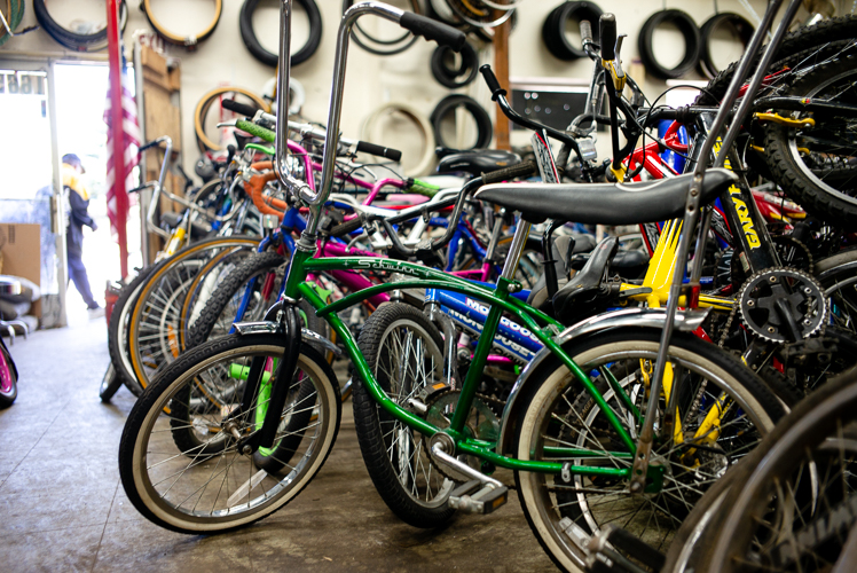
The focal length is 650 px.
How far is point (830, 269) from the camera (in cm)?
150.3
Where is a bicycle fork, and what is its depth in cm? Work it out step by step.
Location: (276, 387)
Endpoints: (245, 454), (296, 301)
Size in the image = sqrt((296 - 245)^2 + (454 - 301)^2) = 161 px
Actual size: about 37.1 cm
Distance = focal length * actual size / size in the image = 650 * 37.1 / 161 = 149.8 cm
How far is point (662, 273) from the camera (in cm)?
150.5
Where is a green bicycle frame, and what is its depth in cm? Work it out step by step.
Location: (478, 363)
Endpoints: (292, 257), (633, 456)
Size in the image = sqrt((633 - 292)^2 + (456 - 257)^2) = 395 px
Actual size: about 85.7 cm
Distance = focal length * actual size / size in the image = 650 * 85.7 / 395 = 141.0 cm
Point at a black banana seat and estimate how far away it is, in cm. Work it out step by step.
Location: (605, 198)
Endpoints: (477, 198), (736, 180)
Size in the image = sqrt((736 - 477)^2 + (198 - 180)^2) = 260 px
Actual size: about 48.5 cm
Distance = focal length * actual size / size in the image = 650 * 48.5 / 260 = 121.2 cm
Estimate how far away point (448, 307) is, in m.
1.868
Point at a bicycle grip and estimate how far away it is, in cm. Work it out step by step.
Location: (433, 30)
Endpoints: (401, 17), (463, 42)
Size in the image = sqrt((463 - 401)^2 + (42 - 17)^2) = 67 px
Actual size: about 13.6 cm
Distance = focal length * actual size / size in the image = 650 * 13.6 / 67 = 131.9 cm
